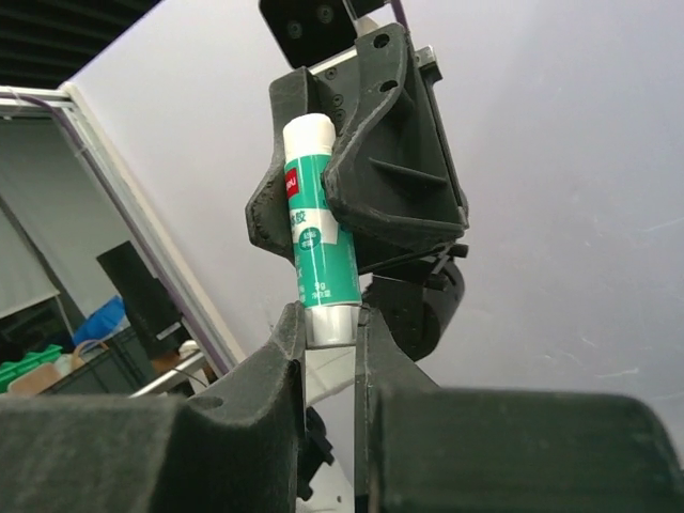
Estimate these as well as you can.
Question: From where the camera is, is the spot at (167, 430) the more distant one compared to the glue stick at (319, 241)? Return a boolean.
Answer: False

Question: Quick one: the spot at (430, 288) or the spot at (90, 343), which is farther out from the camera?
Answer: The spot at (90, 343).

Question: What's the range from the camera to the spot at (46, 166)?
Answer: Approx. 328.5 cm.

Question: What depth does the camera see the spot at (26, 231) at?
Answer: Approx. 310.2 cm.

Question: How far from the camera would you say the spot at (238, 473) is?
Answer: Approx. 4.3 cm.

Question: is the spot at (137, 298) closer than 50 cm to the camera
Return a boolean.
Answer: False

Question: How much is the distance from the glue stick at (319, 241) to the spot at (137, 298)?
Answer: Approx. 86.0 cm.

